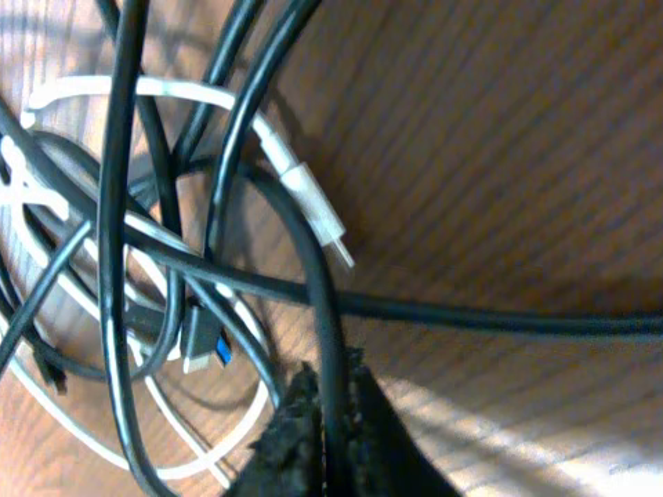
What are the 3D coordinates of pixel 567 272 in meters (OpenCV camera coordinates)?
(0.039, 0.004, 0.075)

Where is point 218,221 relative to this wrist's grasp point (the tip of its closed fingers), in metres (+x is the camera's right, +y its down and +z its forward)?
(-0.023, -0.041, 0.009)

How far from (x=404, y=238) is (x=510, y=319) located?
0.082 feet

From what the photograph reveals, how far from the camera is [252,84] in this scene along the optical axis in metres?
0.09

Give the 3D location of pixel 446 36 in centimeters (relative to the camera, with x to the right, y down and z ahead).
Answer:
(1.9, -3.5, 7.4)

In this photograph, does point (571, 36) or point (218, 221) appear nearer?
point (571, 36)

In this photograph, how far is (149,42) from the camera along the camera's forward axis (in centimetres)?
11.5

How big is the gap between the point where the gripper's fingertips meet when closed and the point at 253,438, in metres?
0.07

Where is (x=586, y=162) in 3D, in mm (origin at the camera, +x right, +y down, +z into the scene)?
(39, -13, 69)

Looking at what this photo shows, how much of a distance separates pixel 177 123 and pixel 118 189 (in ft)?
0.12

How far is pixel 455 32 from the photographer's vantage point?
73 millimetres

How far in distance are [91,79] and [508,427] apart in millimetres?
144

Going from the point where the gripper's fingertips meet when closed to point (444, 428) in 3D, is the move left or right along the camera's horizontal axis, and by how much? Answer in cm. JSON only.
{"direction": "right", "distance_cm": 2.8}

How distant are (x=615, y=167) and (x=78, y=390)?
0.862 ft

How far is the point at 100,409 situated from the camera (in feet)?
0.74

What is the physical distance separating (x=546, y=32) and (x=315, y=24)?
42mm

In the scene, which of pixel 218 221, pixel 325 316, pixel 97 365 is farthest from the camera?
pixel 97 365

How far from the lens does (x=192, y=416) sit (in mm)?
170

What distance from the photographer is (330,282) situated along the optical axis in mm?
88

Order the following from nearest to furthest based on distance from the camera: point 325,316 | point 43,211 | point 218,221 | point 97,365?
point 325,316 < point 218,221 < point 43,211 < point 97,365

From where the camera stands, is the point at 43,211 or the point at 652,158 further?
the point at 43,211

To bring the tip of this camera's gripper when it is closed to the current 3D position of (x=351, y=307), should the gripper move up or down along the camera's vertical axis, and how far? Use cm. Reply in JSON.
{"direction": "up", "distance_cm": 2.3}

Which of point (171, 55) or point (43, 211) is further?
point (43, 211)

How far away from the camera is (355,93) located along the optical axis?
87mm

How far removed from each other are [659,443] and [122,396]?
10.8 centimetres

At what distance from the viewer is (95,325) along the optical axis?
0.19m

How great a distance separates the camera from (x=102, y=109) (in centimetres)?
13.6
